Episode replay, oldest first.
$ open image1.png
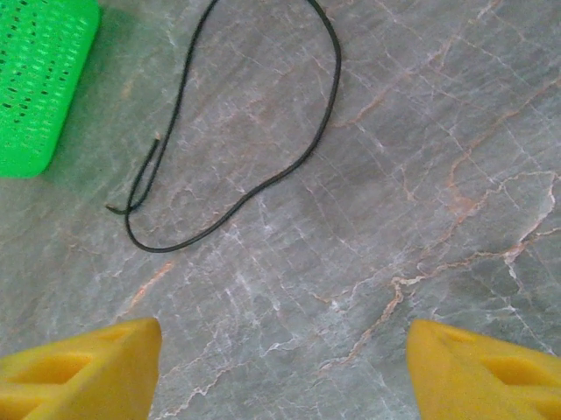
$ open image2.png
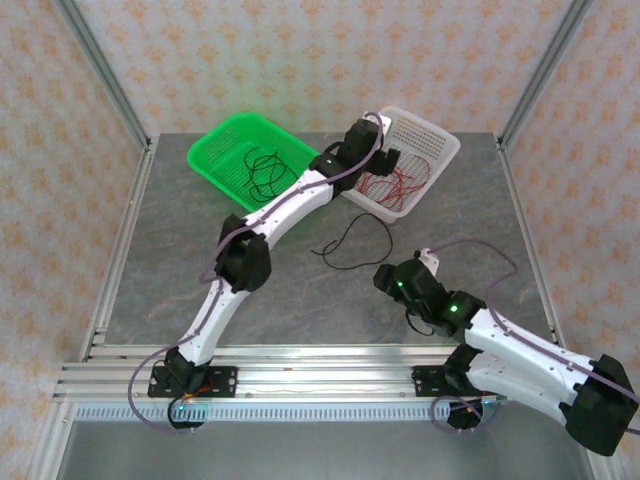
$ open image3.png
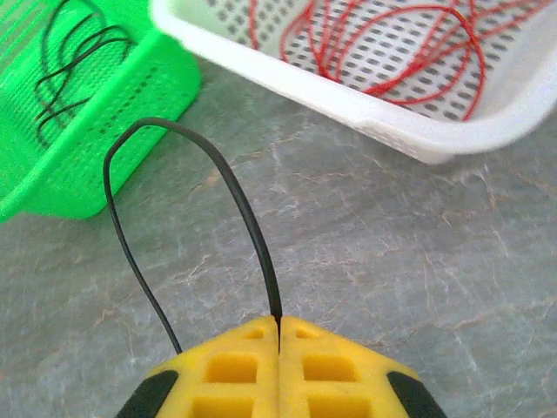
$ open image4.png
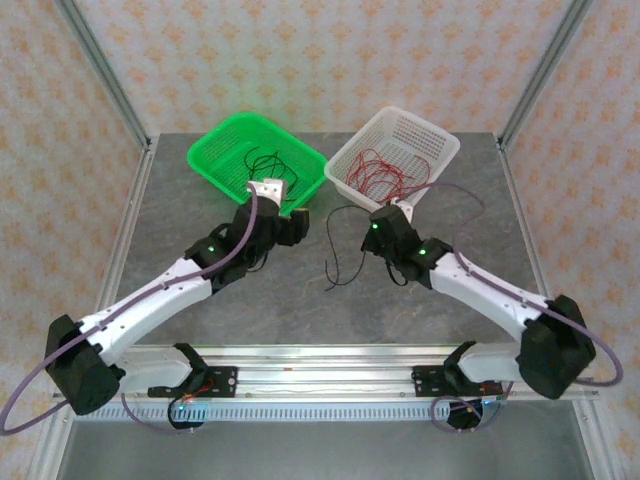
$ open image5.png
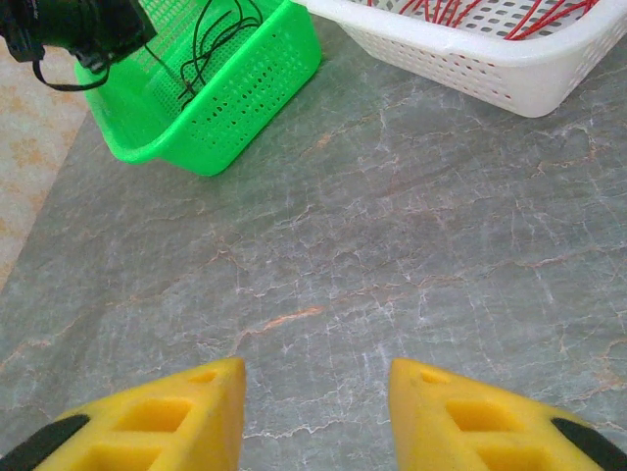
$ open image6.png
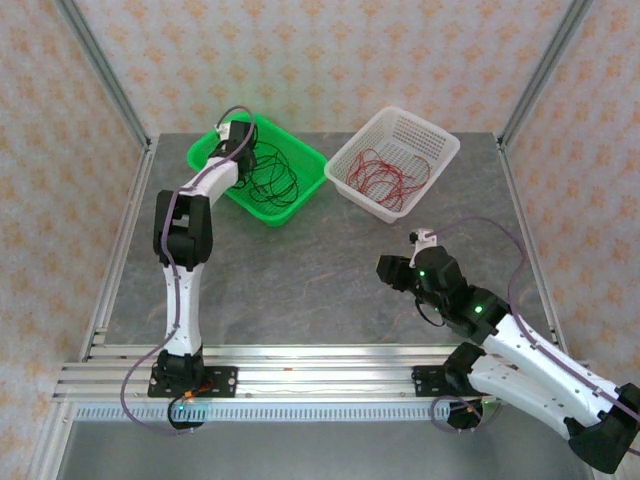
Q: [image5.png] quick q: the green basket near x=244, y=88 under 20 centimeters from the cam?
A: Nope.
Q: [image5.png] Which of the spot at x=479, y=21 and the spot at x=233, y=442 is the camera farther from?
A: The spot at x=479, y=21, I'd say.
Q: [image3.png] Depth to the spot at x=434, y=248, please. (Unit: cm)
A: 22.8 centimeters.
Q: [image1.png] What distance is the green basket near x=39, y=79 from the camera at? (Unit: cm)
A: 30.4 centimeters or so.
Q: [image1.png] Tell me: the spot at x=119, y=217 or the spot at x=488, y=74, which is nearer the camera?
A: The spot at x=488, y=74 is in front.
